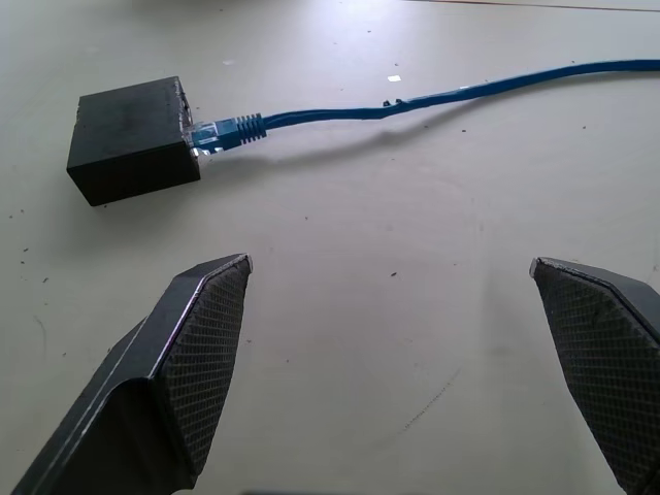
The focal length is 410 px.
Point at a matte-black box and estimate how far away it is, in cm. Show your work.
Position in the image: (129, 150)
Endpoints: (69, 155), (184, 130)
Size in the image = sqrt((184 - 69)^2 + (155 - 130)^2) = 118 px
True size: about 4.1 cm
Distance from the camera = focal length * true size / size in the image = 410 * 4.1 / 118 = 14.2 cm
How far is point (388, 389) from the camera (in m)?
0.109
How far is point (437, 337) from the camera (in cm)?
11.6
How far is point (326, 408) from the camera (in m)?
0.105
